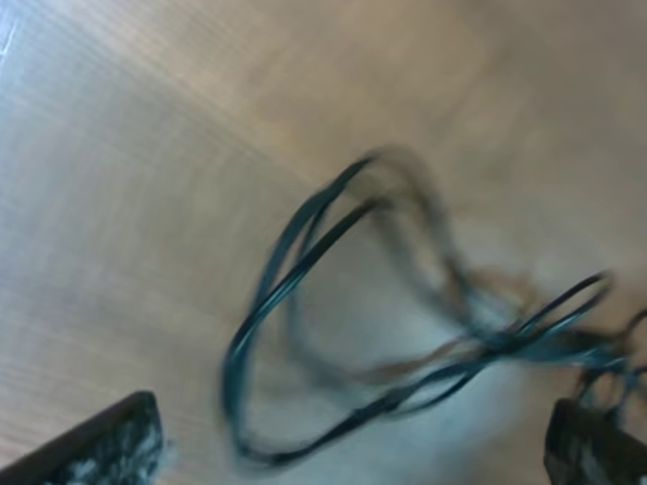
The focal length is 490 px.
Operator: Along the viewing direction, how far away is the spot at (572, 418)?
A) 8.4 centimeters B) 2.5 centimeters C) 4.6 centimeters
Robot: A)
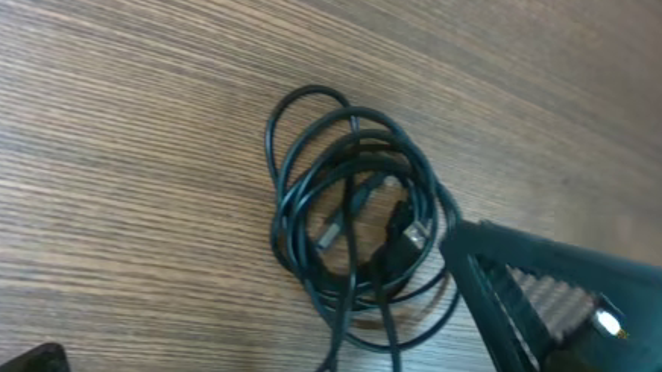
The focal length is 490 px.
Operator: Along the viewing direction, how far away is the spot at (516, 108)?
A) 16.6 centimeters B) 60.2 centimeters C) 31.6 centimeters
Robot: C)
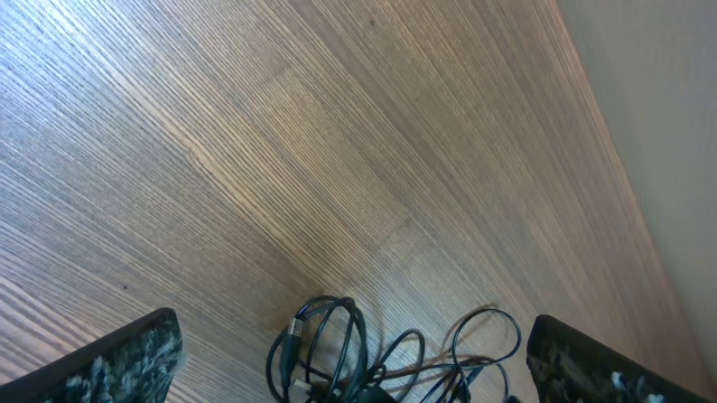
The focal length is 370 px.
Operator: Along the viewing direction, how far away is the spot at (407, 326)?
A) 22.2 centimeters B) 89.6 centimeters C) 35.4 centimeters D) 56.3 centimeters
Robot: C)
